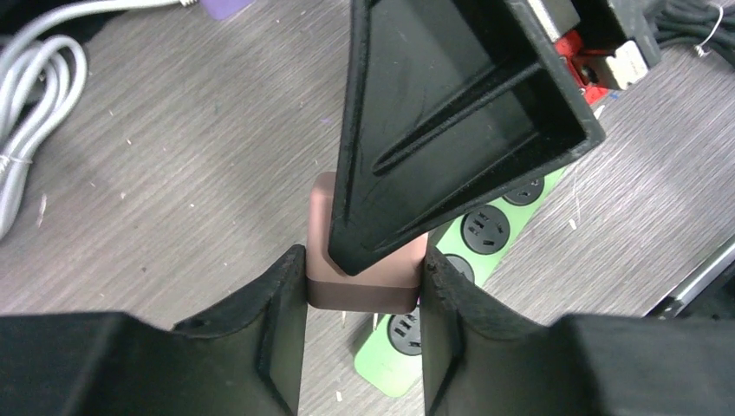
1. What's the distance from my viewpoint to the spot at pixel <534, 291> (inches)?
I'd estimate 11.9in.
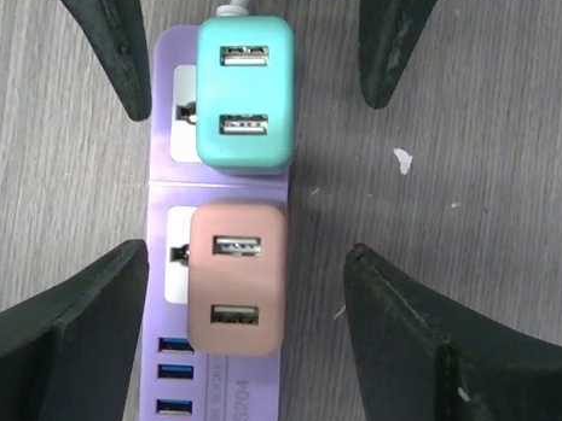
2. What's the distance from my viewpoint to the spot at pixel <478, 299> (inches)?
I'd estimate 8.5in.
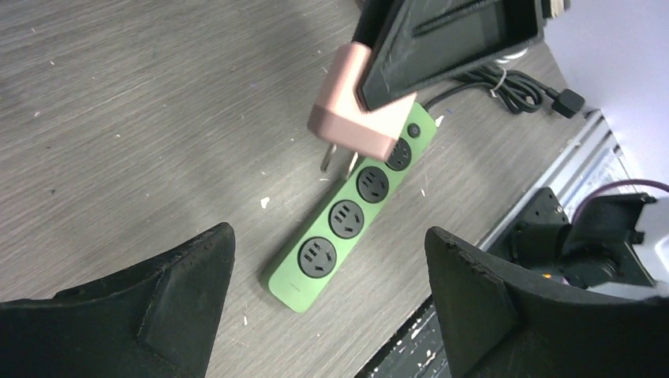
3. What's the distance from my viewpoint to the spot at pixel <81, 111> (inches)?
I'd estimate 10.4in.
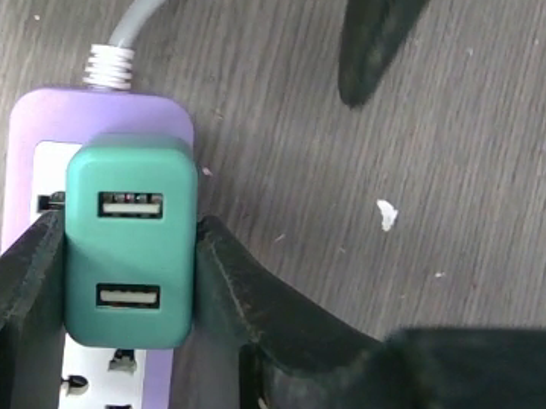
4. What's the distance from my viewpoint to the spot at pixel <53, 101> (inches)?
I'd estimate 6.4in.
